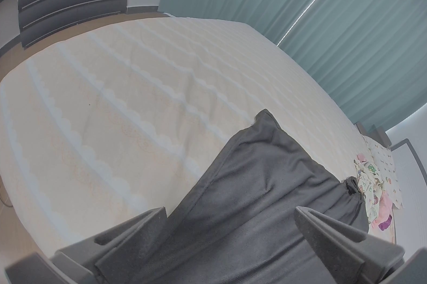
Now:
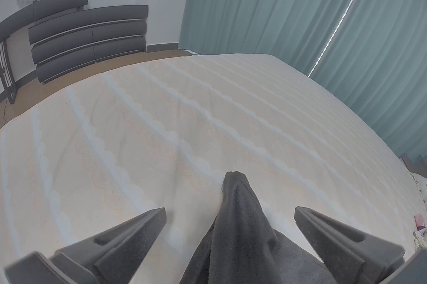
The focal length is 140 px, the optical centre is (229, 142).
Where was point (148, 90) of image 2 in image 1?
[170, 33]
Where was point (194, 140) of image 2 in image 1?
[202, 56]
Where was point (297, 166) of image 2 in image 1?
[253, 77]
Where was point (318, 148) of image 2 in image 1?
[268, 77]
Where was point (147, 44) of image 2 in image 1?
[128, 6]
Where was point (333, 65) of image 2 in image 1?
[300, 38]
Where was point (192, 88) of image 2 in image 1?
[194, 36]
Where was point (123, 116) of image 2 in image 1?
[163, 42]
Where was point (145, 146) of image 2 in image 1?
[180, 54]
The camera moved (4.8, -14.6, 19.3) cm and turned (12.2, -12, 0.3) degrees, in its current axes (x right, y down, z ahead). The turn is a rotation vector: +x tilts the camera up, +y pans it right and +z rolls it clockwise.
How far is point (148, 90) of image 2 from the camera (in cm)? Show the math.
In image 1: (170, 33)
Lens distortion: too large to triangulate
Depth ≈ 21.9 cm
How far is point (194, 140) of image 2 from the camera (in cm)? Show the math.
In image 1: (202, 56)
Lens distortion: too large to triangulate
Depth ≈ 17.9 cm
